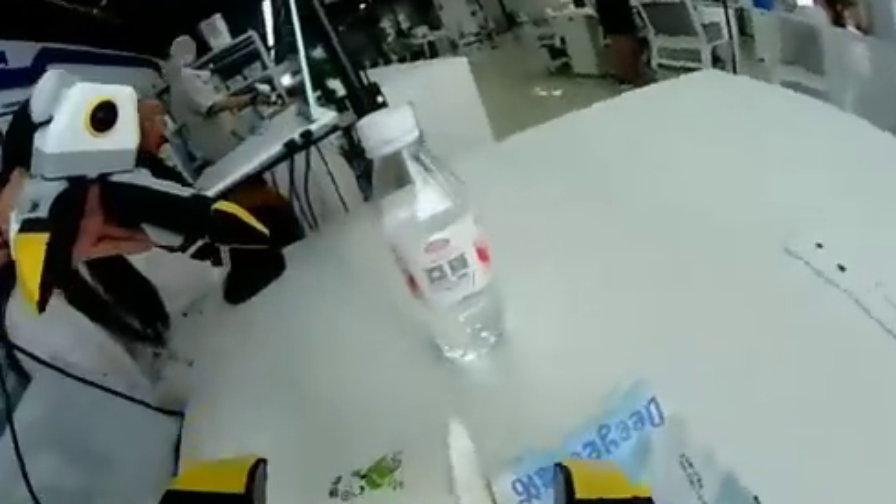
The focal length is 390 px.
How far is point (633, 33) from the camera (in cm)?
220.5
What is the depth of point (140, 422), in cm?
30.7
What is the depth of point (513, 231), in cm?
37.4
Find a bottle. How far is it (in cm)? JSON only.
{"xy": [437, 242], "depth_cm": 20.5}
